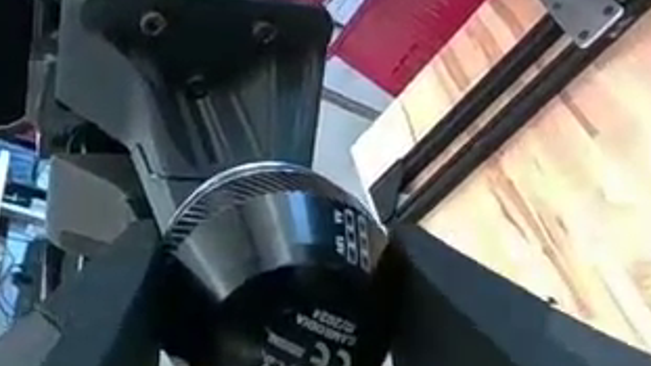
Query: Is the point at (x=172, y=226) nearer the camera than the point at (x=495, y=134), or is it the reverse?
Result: point at (x=172, y=226)
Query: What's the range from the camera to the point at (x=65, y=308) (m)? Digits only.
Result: 0.072
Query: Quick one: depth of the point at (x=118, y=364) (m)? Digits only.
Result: 0.071
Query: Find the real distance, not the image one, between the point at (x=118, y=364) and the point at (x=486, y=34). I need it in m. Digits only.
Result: 0.779
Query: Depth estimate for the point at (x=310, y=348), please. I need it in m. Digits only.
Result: 0.093
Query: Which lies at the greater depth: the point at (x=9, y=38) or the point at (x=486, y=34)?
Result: point at (x=486, y=34)
